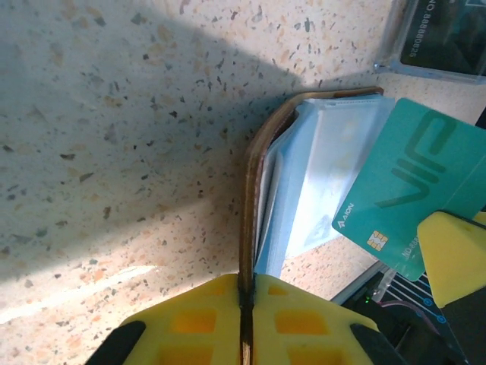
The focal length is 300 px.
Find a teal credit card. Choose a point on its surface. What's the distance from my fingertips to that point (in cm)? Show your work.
Where the fingertips would meet: pixel (247, 290), depth ≈ 9.3 cm
Teal credit card: pixel (424, 167), depth ≈ 14.5 cm
Forward = object depth − fingertip depth = 14.5 − 9.3 = 5.2 cm
Right of the fingertips ≈ 8.8 cm
Down from the fingertips ≈ -4.1 cm
Total distance = √(forward² + right² + down²) = √(5.2² + 8.8² + (-4.1)²) = 11.0 cm
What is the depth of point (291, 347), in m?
0.056
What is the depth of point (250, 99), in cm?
10.9
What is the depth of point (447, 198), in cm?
14.0
